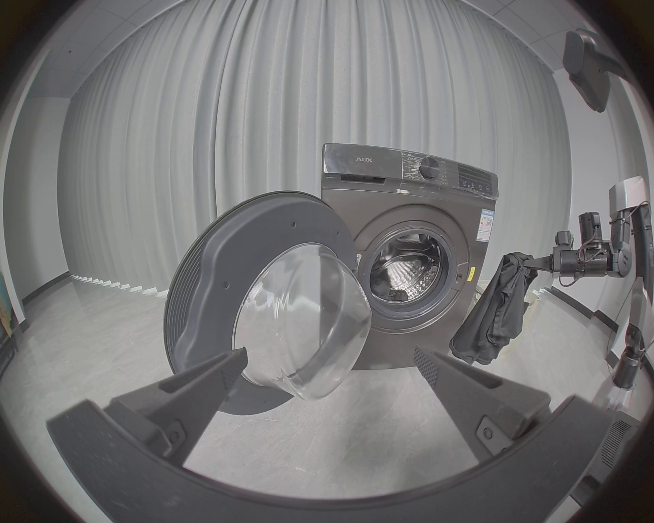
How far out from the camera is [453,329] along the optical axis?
610mm

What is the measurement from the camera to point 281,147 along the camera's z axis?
0.850 metres

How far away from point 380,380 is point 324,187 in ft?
2.517

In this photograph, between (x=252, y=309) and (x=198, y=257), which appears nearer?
(x=198, y=257)

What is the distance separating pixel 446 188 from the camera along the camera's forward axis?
0.434 metres

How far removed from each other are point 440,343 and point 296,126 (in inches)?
51.73

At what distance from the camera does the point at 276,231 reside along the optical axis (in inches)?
9.44

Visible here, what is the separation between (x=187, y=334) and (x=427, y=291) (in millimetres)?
731

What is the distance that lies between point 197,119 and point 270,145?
528 millimetres

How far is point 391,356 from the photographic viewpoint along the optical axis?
65.6 cm

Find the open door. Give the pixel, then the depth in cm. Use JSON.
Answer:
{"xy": [273, 307], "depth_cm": 23.2}

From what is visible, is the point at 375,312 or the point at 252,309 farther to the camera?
the point at 375,312

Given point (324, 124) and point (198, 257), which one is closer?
point (198, 257)

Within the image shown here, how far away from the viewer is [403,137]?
86.9 centimetres

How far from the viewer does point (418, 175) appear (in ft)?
1.399

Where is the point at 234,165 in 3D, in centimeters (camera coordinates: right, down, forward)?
(-52.9, -54.8, 87.6)

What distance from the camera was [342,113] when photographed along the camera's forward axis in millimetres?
800

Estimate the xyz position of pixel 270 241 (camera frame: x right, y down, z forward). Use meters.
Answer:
(-0.076, -0.026, 0.235)
